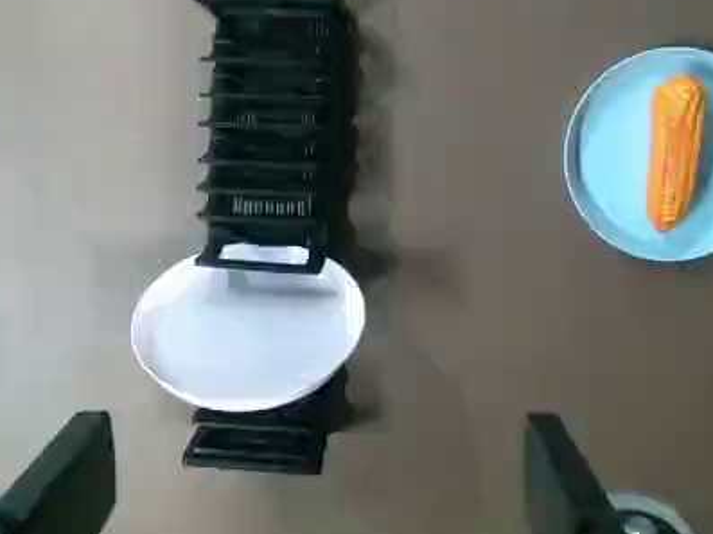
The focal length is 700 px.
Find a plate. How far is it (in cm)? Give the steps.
Location: (607, 132)
Opposite edges: (673, 47), (673, 261)
Size in pixels = 261 − 47 = 214 px
Real size ≈ 18.7 cm
Distance from the camera = focal length × real size ÷ size in pixels = 700 × 18.7 ÷ 214 = 61.2 cm
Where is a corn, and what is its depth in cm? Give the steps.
Location: (679, 99)
Opposite edges: (671, 228), (680, 73)
Size in pixels = √((680 − 671)² + (228 − 73)²) = 155 px
Real size ≈ 13.0 cm
Distance from the camera = focal length × real size ÷ size in pixels = 700 × 13.0 ÷ 155 = 58.7 cm
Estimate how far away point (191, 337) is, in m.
0.56
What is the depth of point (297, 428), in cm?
59.1
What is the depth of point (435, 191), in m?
0.63
